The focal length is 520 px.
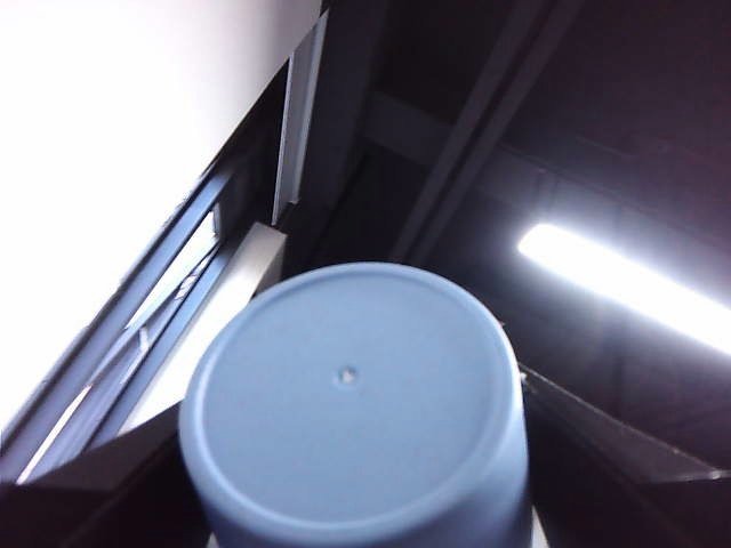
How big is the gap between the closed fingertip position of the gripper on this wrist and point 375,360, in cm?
4.3

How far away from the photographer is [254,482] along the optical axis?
0.255ft

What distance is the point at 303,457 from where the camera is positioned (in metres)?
0.080

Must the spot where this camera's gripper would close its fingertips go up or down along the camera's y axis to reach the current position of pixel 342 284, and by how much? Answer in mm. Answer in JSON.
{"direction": "up", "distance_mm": 25}

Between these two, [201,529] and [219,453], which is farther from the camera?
[201,529]

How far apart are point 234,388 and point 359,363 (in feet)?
0.072

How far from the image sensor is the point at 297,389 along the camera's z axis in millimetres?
89

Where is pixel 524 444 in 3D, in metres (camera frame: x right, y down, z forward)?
(0.026, 0.029, 0.089)

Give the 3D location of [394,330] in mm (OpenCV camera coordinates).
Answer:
(4, 10, 96)

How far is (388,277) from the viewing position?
10.5cm

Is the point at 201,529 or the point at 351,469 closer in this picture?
the point at 351,469

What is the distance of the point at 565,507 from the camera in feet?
0.323

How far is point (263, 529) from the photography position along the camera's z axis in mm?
73

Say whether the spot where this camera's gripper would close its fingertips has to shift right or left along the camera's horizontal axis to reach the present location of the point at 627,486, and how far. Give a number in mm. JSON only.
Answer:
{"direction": "right", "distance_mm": 39}

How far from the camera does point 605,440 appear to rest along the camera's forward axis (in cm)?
9.0

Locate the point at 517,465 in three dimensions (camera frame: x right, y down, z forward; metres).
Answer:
(0.023, 0.031, 0.084)

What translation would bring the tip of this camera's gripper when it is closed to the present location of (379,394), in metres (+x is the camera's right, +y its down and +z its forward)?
(0.001, -0.007, -0.046)

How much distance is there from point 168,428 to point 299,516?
0.035 meters

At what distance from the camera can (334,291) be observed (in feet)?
0.339

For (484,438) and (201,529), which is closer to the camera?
(484,438)

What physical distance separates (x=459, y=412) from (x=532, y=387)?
0.037 m

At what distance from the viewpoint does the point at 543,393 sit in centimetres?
11.0
